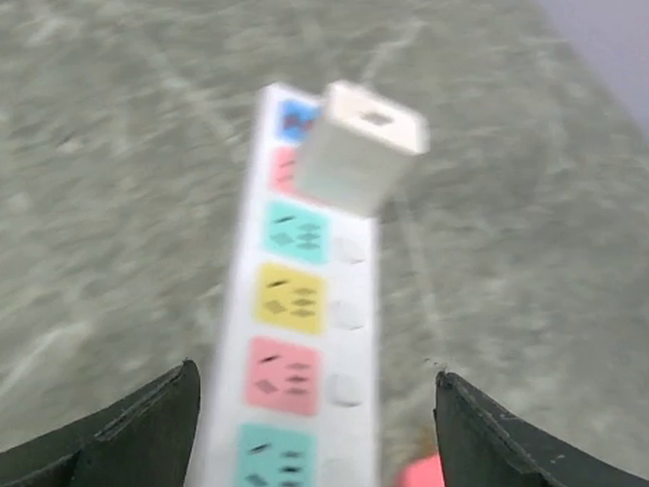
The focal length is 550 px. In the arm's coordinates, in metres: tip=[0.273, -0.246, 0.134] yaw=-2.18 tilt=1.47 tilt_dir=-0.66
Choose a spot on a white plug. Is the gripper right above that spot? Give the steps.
White plug: pixel (360, 147)
Going straight down, the gripper lands at: (227, 474)
Error right in the image ≈ 0.035 m
Error up in the image ≈ 0.155 m
Image right, in the arm's axes = (cos(yaw), sin(yaw)) = (cos(-2.18), sin(-2.18)) = (-0.572, -0.820)
Image up, in the arm's axes = (-sin(yaw), cos(yaw)) = (0.820, -0.572)
Move = error right × image right + error up × image up = 0.035 × (-0.572, -0.820) + 0.155 × (0.820, -0.572) = (0.107, -0.117) m
Target = tip + move = (0.273, -0.246) + (0.107, -0.117) = (0.380, -0.363) m
Length of the move = √(0.107² + (-0.117)²) = 0.159 m
Lined up (within 0.02 m)? 0.159 ≥ 0.02, so no
